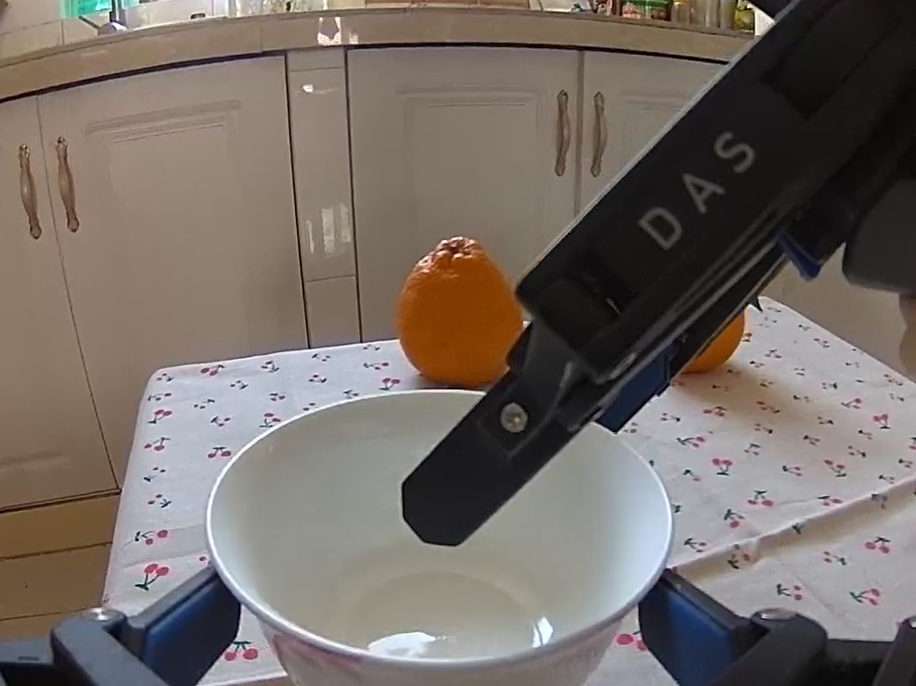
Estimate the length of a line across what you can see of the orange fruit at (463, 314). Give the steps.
True size ≈ 8.1 cm
Endpoints: (410, 363), (506, 277)
Size in pixels = sqrt((506 - 410)^2 + (363 - 277)^2) = 129 px
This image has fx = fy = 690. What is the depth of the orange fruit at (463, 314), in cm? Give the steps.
Depth = focal length * true size / size in pixels = 690 * 8.1 / 129 = 43.3 cm
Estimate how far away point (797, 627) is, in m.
0.091
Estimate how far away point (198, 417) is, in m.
0.415
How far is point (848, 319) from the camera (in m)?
1.018
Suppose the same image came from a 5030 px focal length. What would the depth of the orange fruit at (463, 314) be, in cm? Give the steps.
Depth = focal length * true size / size in pixels = 5030 * 8.1 / 129 = 315.8 cm
